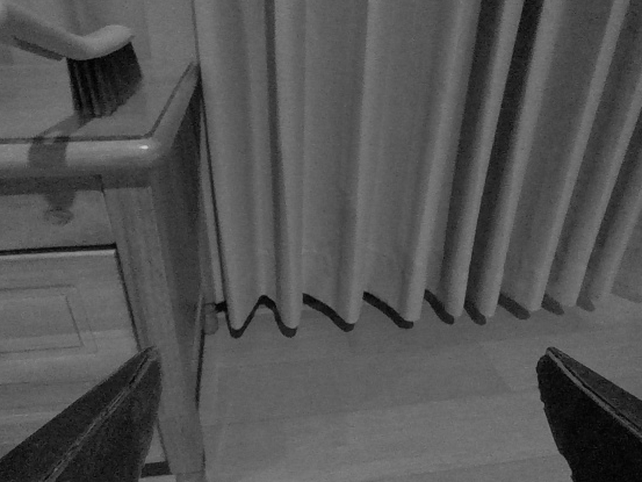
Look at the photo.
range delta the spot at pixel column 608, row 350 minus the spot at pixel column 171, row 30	0.261 m
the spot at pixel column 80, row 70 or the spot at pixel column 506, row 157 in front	The spot at pixel column 80, row 70
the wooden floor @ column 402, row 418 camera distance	0.779 m
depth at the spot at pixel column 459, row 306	0.943 m
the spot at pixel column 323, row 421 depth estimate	0.772 m
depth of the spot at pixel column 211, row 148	0.731 m
